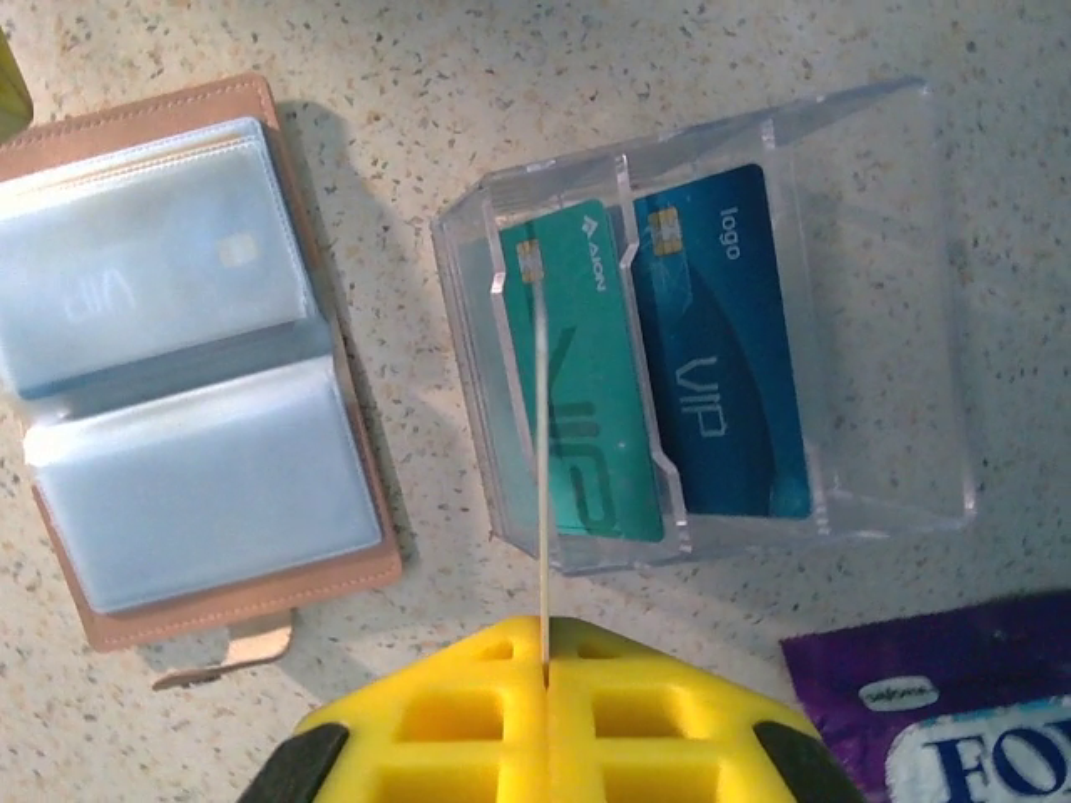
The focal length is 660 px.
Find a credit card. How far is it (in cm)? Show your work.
Pixel: (705, 268)
Edge pixels: (692, 183), (740, 514)
Apparent size = sqrt((740 - 692)^2 + (514 - 183)^2) = 334 px
Real size ≈ 8.3 cm
Distance from the camera = focal length * real size / apparent size = 660 * 8.3 / 334 = 16.4 cm
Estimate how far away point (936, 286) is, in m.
0.208
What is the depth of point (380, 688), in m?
0.070
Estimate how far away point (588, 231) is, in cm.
16.0
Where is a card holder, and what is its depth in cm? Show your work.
Pixel: (176, 377)
Edge pixels: (108, 111), (250, 664)
Apparent size = sqrt((250 - 108)^2 + (664 - 111)^2) = 571 px
Real size ≈ 17.5 cm
Distance from the camera = focal length * real size / apparent size = 660 * 17.5 / 571 = 20.2 cm
